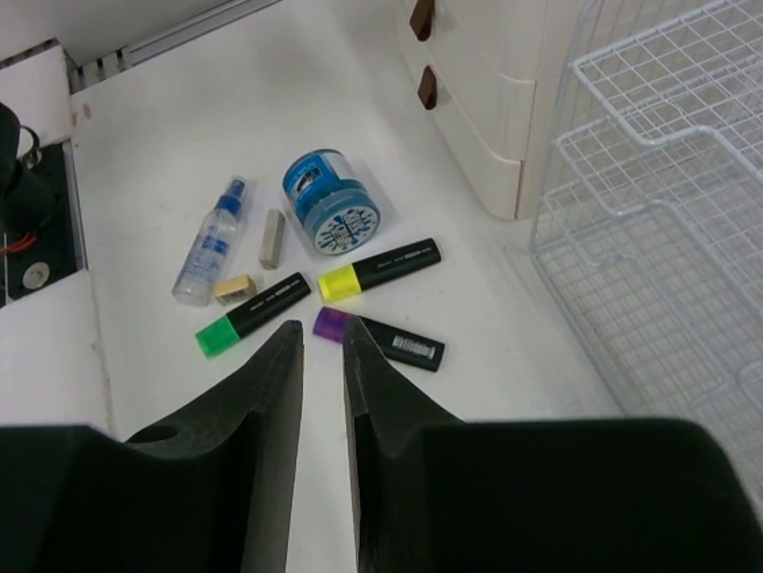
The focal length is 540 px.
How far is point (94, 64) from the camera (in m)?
0.74
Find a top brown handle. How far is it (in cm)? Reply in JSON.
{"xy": [425, 10], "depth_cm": 39.2}
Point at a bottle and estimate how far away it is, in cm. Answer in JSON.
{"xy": [202, 267], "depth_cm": 47.8}
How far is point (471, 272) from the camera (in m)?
0.44
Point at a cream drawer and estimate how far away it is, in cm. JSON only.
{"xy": [494, 176], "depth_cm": 41.1}
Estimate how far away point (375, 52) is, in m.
0.60
